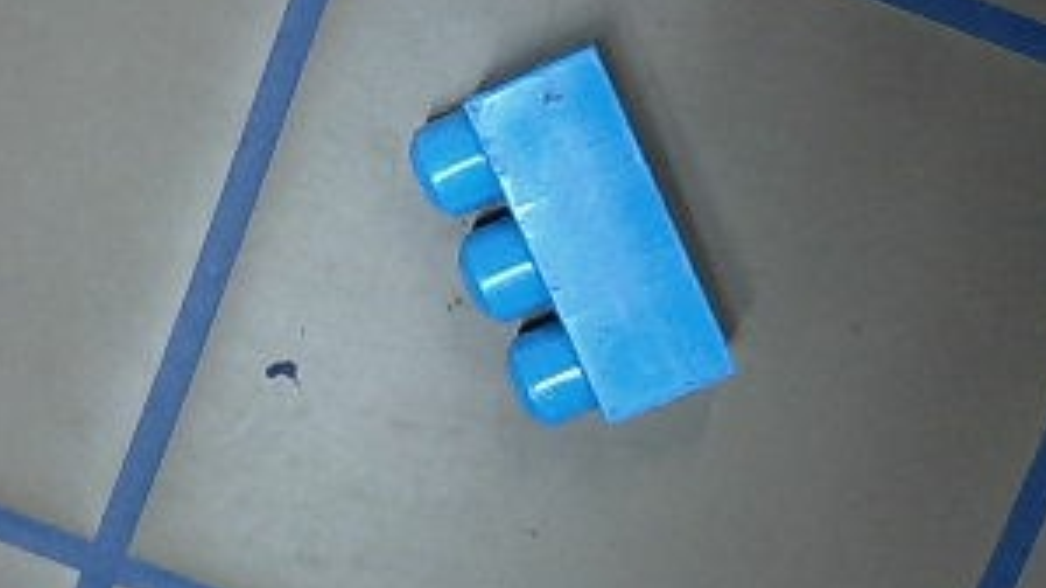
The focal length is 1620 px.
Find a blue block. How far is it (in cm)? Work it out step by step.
Location: (582, 257)
Edges: (497, 89), (641, 412)
Apparent size = sqrt((641 - 497)**2 + (412 - 89)**2) = 354 px
Actual size ~ 9.4 cm
Distance from the camera = focal length * actual size / apparent size = 1620 * 9.4 / 354 = 43.0 cm
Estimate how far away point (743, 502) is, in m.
0.464
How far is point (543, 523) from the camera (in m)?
0.467
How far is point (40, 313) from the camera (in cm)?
46.4
